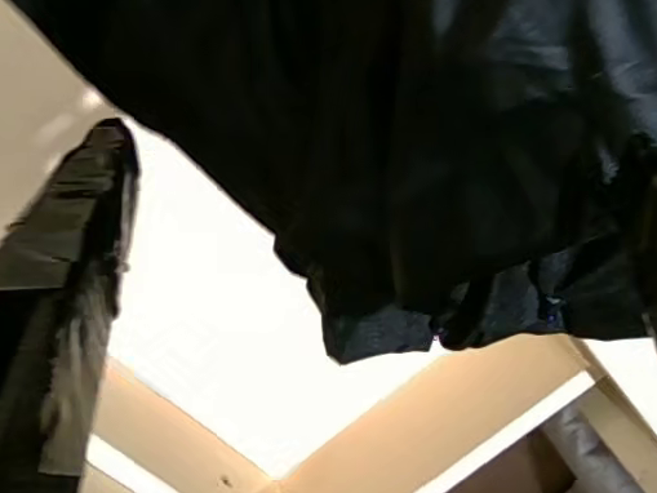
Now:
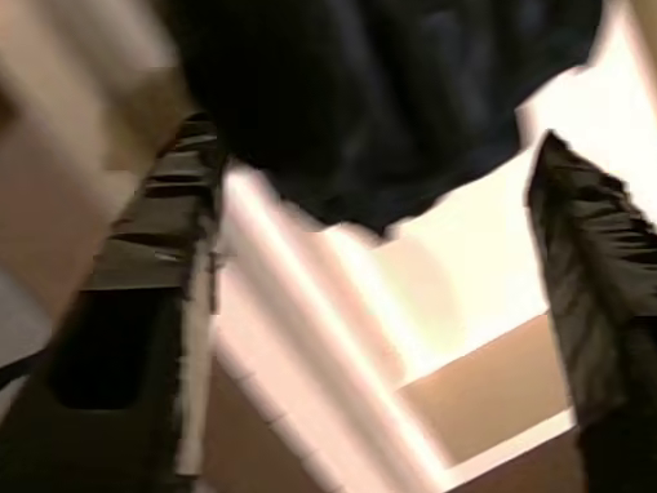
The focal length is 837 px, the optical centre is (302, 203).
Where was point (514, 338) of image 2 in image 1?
[355, 430]
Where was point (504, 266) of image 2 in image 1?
[332, 369]
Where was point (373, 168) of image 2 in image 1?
moved
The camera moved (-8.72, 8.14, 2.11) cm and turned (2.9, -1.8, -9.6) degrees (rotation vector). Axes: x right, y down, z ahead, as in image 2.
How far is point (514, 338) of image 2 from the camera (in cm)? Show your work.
Match in image 1: (355, 430)
Lens distortion: small
Corrected for the turn = (355, 430) rotated by (-2.9, 1.8, 9.6) degrees = (339, 484)
Shift in x = 339 - 514 = -175 px
Pixels from centre = 339 - 302 = 37 px
Depth = (focal length · move right - pixels from centre · move ahead) / shift = (837 · (-8.72) - 37 · 2.11) / (-175) = (-7298.64 - 78.07) / (-175) = -7376.71 / (-175) = 42.2 cm
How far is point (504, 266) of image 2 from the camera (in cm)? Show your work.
Match in image 1: (332, 369)
Lens distortion: small
Corrected for the turn = (332, 369) rotated by (-2.9, 1.8, 9.6) degrees = (327, 418)
Shift in x = 327 - 504 = -177 px
Pixels from centre = 327 - 302 = 25 px
Depth = (focal length · move right - pixels from centre · move ahead) / shift = (837 · (-8.72) - 25 · 2.11) / (-177) = (-7298.64 - 52.75) / (-177) = -7351.39 / (-177) = 41.5 cm
